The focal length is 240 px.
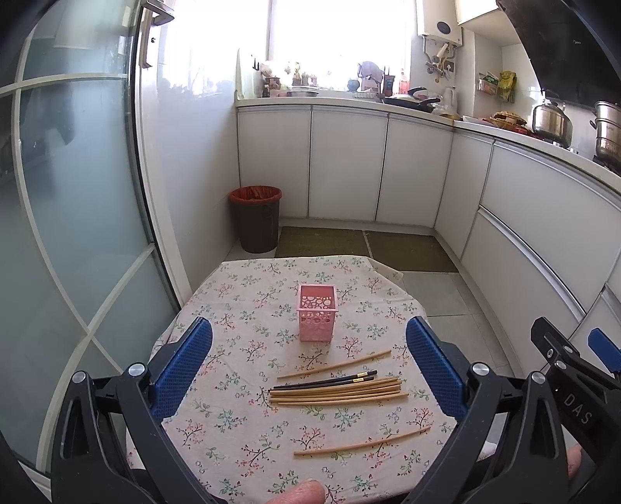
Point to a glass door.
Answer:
(70, 233)

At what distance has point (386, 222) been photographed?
1408mm

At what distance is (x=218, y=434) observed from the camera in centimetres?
29.3

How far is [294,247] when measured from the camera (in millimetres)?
1289

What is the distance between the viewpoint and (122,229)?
34.6cm

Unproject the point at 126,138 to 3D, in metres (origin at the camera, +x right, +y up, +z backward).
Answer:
(-0.348, 0.218, -0.311)

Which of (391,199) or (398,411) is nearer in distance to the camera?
(398,411)

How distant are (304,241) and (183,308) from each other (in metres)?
0.873

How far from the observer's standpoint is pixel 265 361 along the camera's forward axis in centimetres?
43.5

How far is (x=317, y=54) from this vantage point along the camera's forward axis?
1.346 m

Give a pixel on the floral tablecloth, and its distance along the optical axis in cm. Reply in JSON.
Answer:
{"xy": [233, 368], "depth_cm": 41.4}

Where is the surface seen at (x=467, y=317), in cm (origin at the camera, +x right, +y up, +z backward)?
(68.5, -28.0, -86.3)

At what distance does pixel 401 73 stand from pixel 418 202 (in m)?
1.073

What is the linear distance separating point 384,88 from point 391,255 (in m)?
1.210

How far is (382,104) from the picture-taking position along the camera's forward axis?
3.335ft

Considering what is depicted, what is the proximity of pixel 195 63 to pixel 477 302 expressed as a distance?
157.3 centimetres

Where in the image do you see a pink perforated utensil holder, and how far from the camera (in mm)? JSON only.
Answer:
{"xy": [317, 318], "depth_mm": 441}

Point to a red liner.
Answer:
(260, 193)

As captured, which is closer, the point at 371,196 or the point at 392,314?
the point at 392,314

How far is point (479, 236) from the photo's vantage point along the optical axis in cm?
90.6

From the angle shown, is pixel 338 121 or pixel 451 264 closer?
pixel 338 121
